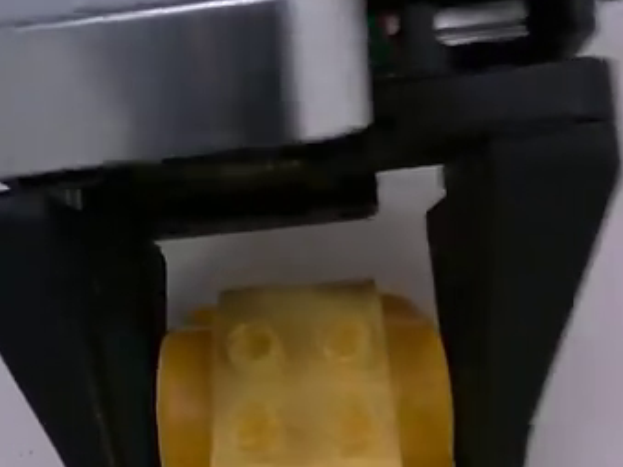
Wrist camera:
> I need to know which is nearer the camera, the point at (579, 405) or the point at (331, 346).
the point at (331, 346)
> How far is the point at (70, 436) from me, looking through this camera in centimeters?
Around 11.2 cm.
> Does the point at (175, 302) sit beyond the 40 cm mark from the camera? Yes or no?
No.
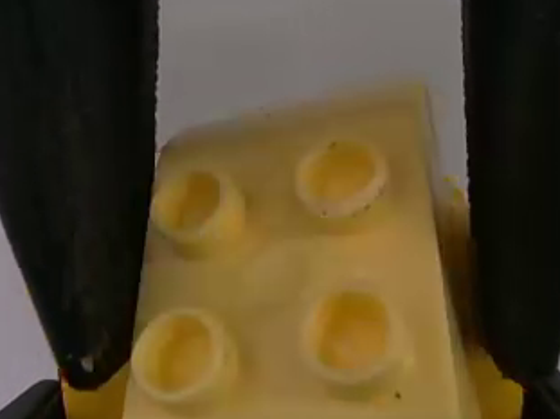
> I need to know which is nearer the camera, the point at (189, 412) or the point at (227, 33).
the point at (189, 412)
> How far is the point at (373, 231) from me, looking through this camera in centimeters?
Around 6.8 cm.
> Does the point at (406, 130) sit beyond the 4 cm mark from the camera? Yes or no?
Yes.
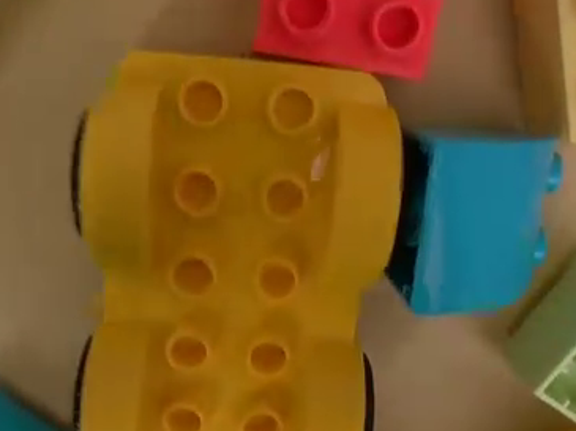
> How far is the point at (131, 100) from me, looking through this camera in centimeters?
Around 11.3 cm.
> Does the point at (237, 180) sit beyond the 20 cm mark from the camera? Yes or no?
No.
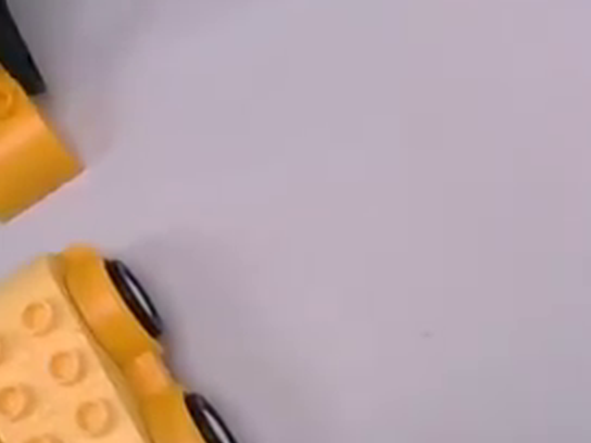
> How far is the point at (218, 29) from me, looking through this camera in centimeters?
Around 29.9 cm.
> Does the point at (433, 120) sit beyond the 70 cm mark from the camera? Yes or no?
No.
